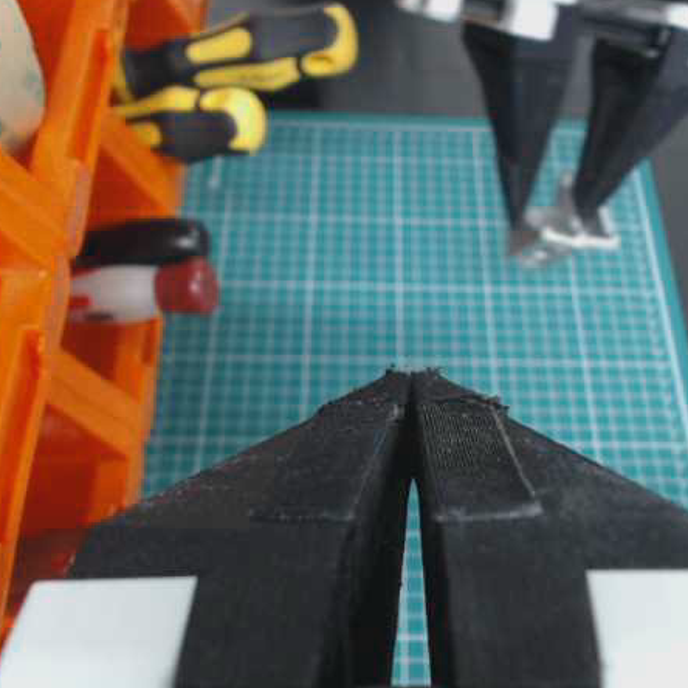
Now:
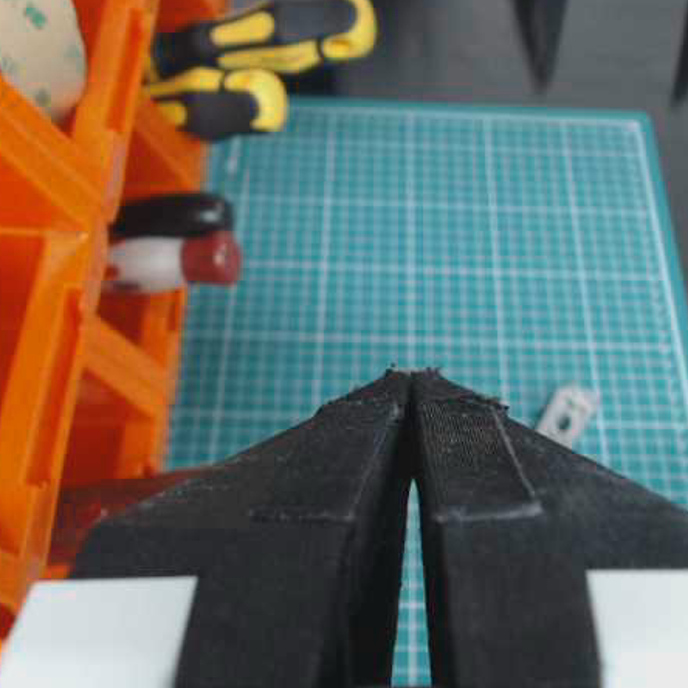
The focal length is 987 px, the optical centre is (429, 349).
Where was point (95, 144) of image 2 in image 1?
[56, 175]
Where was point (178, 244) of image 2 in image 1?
[153, 272]
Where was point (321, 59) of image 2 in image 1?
[301, 76]
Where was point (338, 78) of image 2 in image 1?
[322, 91]
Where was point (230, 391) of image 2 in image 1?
[213, 417]
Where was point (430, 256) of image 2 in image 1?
[418, 273]
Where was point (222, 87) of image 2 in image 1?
[198, 107]
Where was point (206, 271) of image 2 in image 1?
[182, 300]
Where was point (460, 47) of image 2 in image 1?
[448, 58]
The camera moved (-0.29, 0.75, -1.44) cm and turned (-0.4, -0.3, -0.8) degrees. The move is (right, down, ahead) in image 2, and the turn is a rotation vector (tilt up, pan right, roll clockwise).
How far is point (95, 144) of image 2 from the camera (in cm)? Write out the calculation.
In image 1: (56, 175)
Lens distortion: small
With the camera's turn undone = (56, 175) rotated by (0.4, 0.3, 0.8) degrees = (64, 163)
Shift in x = 64 - 95 = -31 px
Pixels from centre = 64 - 429 = -365 px
Depth = (focal length * move right - pixels from centre * move ahead) / shift = (987 * (-0.29) - (-365) * (-1.44)) / (-31) = (-286.23 - 525.6) / (-31) = -811.83 / (-31) = 26.2 cm
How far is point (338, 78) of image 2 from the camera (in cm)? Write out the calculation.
In image 1: (322, 91)
Lens distortion: small
With the camera's turn undone = (322, 91) rotated by (0.4, 0.3, 0.8) degrees = (331, 82)
Shift in x = 331 - 338 = -7 px, too small to triangulate
Depth ≈ 64.3 cm
